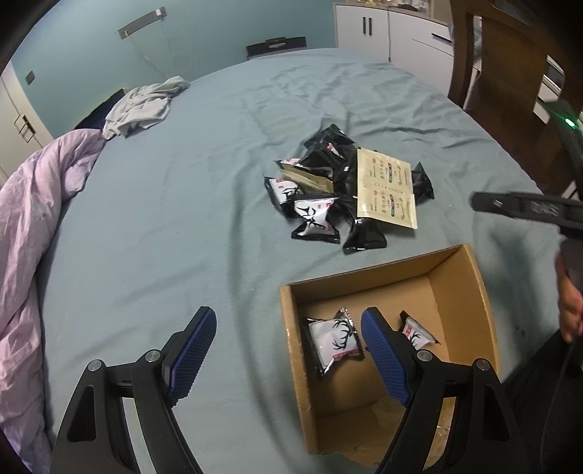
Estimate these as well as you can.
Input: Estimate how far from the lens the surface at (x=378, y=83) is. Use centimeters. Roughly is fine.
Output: 44
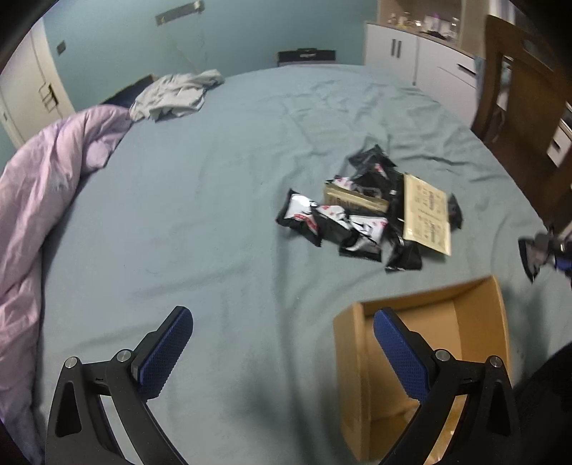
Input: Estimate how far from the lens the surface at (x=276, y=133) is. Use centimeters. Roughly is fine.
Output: 39
